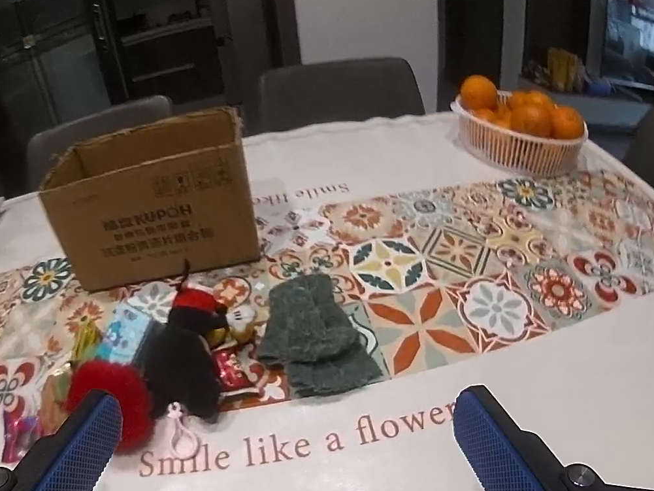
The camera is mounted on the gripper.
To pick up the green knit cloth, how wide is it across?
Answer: 8.7cm.
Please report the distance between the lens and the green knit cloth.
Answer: 33.5cm.
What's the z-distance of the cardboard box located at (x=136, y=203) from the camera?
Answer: 40.2cm.
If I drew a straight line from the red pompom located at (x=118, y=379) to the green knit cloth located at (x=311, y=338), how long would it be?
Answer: 16.5cm.
